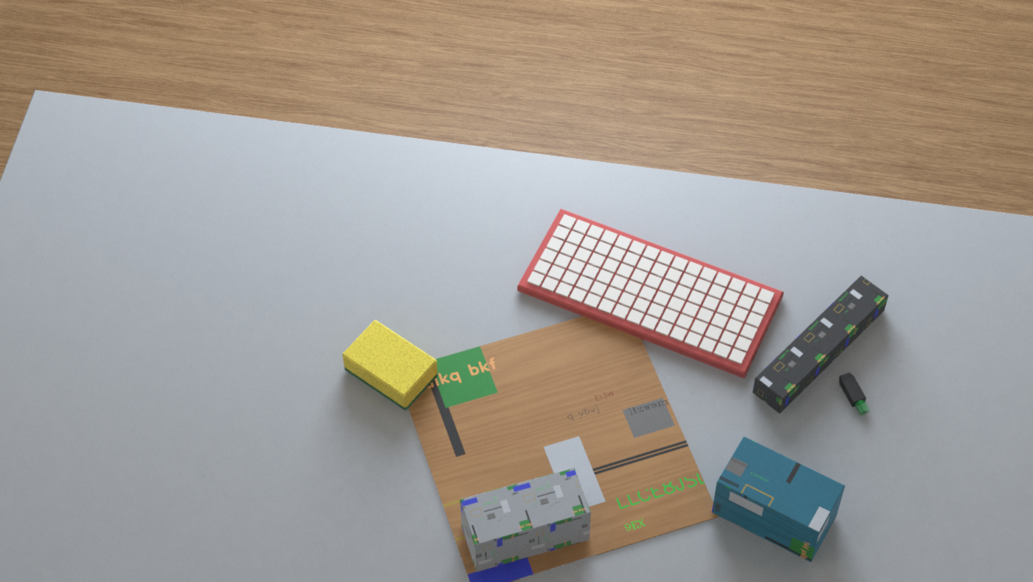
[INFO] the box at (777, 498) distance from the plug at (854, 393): 0.22 meters.
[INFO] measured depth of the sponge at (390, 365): 2.31 meters.
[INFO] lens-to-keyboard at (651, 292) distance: 2.38 meters.
